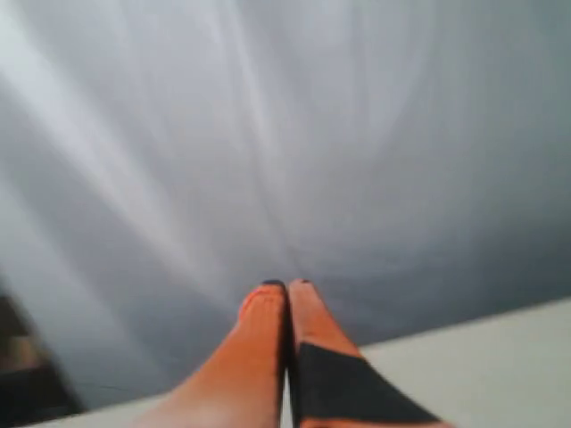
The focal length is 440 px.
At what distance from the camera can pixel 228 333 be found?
738mm

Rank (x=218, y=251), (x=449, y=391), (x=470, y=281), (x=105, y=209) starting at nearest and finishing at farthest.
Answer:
1. (x=449, y=391)
2. (x=105, y=209)
3. (x=218, y=251)
4. (x=470, y=281)

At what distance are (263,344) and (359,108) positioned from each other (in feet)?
1.85

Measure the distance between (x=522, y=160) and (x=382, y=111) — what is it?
24.6 centimetres

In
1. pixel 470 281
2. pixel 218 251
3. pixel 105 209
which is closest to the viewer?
pixel 105 209

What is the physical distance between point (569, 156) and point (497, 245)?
177mm

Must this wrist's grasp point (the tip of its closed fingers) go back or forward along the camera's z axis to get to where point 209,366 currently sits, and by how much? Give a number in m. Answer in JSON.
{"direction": "back", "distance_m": 0.043}

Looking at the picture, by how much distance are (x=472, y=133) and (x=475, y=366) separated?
1.068ft

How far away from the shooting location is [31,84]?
53.6cm

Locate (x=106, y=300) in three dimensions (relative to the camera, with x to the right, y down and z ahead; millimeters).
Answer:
(-275, 166, 687)

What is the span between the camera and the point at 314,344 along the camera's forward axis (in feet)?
0.27

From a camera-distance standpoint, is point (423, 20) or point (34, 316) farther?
point (34, 316)

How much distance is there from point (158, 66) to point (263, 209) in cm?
24.6

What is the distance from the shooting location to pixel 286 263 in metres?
0.70

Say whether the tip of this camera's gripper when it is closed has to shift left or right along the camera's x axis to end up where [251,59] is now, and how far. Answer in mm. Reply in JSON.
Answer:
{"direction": "left", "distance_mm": 44}

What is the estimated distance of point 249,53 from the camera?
0.56 meters

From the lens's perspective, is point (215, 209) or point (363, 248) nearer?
point (215, 209)

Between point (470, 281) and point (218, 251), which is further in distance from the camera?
point (470, 281)

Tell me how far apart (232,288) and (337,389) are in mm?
658

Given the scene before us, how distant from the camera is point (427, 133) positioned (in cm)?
64.5

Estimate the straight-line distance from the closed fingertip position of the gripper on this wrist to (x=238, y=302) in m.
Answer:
0.62

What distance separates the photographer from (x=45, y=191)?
1.971 feet

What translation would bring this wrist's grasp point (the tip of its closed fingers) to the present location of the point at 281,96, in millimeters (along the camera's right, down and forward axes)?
(-5, -163, 471)

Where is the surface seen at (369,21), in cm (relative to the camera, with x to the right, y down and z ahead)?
(11.1, -22.2, 56.9)

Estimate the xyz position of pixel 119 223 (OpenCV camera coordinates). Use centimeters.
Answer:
(-23.6, 4.2, 63.6)

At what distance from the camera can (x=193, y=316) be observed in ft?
2.36

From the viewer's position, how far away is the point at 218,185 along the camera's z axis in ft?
2.07
